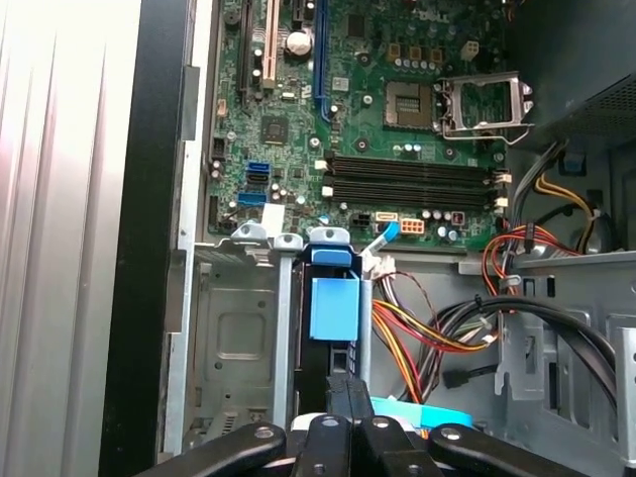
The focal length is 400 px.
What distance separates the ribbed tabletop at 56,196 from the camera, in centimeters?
31.9 centimeters from the camera.
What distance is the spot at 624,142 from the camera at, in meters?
That's 0.342 meters.
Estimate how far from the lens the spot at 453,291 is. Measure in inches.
The camera is 13.4 inches from the spot at 453,291.
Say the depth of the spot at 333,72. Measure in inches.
The depth is 13.3 inches.
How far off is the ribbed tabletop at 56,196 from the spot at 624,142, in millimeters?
Best guess: 479 millimeters.
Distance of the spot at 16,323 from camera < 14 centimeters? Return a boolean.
false
